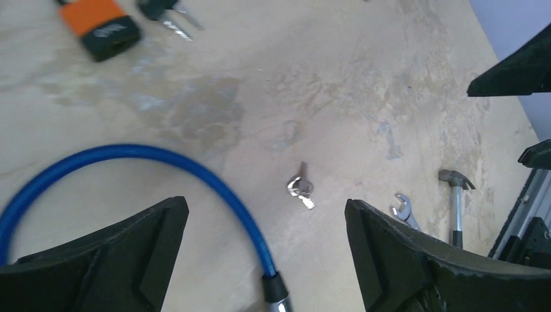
(1) Give me the difference in range between the surface at 292,65 and the surface at 149,93, the first being farther. I need it in mm.
Solution: About 71 millimeters.
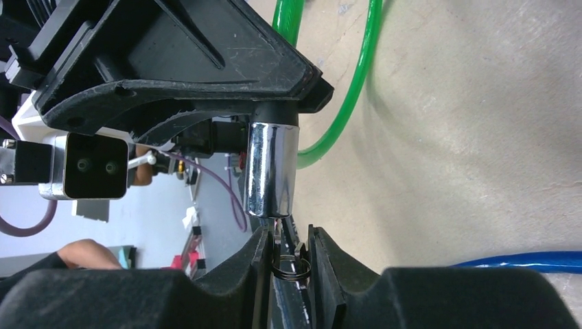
(2) Give me the difference in range between the surface at 112,116 and the surface at 330,257, the first being farther. I need it in mm.
Solution: About 49 millimeters.
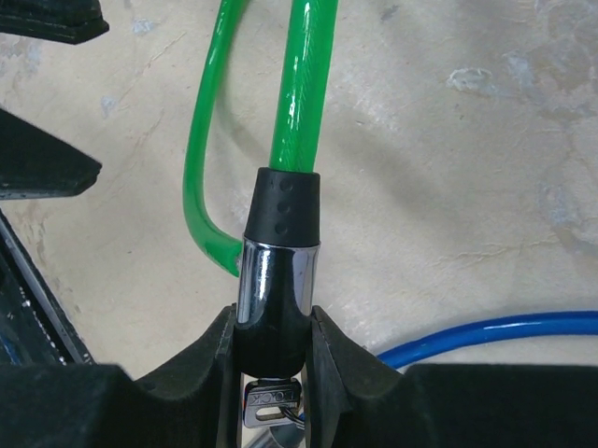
(3) Give me the difference in range between the surface at 149,370 and the surface at 393,256, the first being farther. I need it in mm.
Solution: About 90 millimeters.
